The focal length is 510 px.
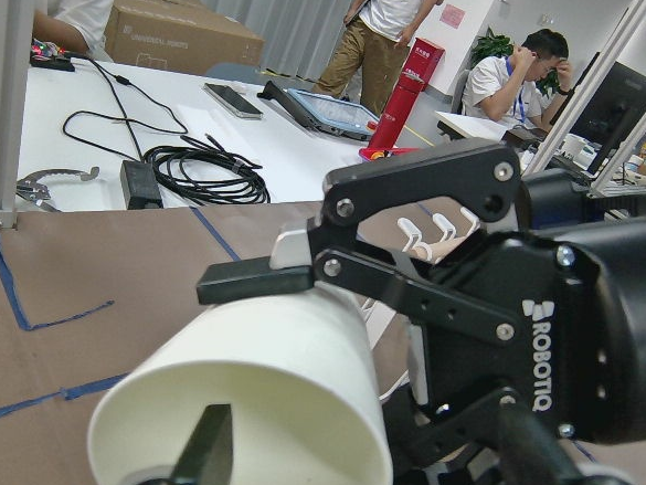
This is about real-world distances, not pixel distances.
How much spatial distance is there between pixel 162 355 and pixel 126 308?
1.272ft

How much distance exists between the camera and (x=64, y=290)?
0.486 metres

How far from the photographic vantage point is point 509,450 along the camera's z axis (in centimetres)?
14.1

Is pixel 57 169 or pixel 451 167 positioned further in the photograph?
pixel 57 169

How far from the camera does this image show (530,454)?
0.413 ft

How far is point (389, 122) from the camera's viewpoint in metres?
1.322

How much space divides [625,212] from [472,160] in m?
0.095

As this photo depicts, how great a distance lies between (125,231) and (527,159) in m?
1.795

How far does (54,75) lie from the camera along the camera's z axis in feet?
3.367

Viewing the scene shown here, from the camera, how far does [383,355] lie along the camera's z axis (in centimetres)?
58.9

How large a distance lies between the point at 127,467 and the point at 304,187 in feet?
2.997

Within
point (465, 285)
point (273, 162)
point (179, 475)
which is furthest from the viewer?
point (273, 162)

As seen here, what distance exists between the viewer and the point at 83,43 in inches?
54.08

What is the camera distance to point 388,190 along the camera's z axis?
0.163m

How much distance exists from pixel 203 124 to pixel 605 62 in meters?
0.888

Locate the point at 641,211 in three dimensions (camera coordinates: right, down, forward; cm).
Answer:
(12.4, -1.2, 19.7)

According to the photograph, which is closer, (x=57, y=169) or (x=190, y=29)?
(x=57, y=169)

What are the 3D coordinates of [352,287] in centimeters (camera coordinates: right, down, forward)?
(1.0, 1.5, 16.9)

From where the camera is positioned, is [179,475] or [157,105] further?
[157,105]

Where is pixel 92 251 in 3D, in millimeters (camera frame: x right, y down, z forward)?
(-243, 9, 544)

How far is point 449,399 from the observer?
0.592 feet

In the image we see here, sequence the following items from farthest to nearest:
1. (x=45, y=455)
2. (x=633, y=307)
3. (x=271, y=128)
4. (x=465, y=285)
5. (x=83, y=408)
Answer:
1. (x=271, y=128)
2. (x=83, y=408)
3. (x=45, y=455)
4. (x=465, y=285)
5. (x=633, y=307)
